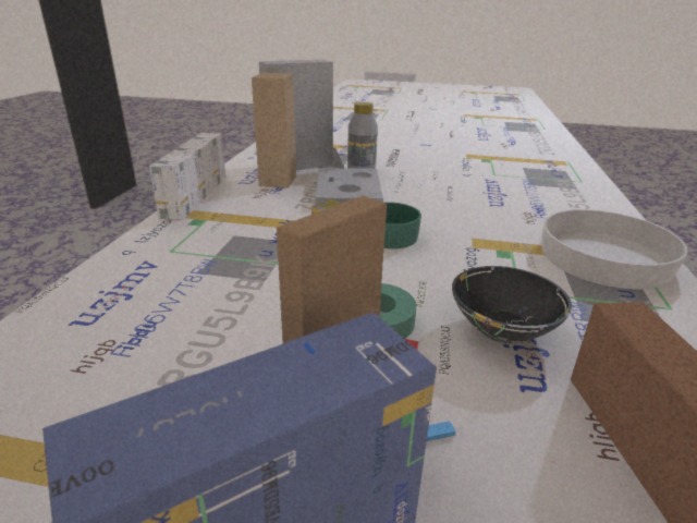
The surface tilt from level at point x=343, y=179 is 1 degree.
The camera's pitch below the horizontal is 28 degrees.
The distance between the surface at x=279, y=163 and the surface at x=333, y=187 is 0.09 m.
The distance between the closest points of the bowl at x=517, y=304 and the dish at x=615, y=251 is 0.09 m.
